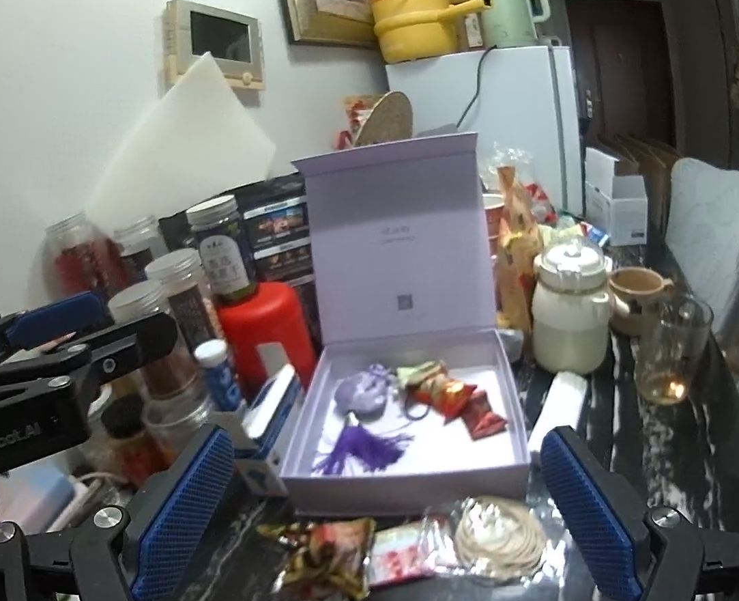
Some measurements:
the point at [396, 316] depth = 20.5 in.
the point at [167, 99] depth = 20.5 in.
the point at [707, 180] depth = 24.7 in.
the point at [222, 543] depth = 13.6 in.
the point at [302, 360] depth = 19.2 in.
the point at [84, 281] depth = 16.2 in.
